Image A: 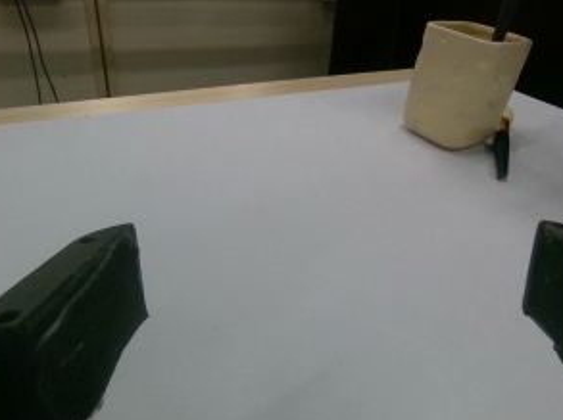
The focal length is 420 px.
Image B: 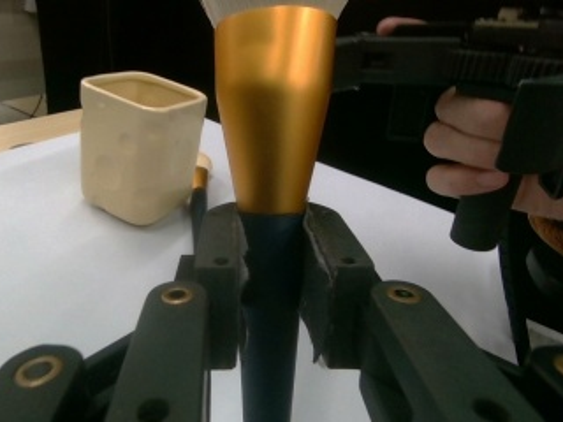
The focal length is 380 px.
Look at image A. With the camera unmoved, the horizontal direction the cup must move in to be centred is left.
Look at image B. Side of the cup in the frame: left.
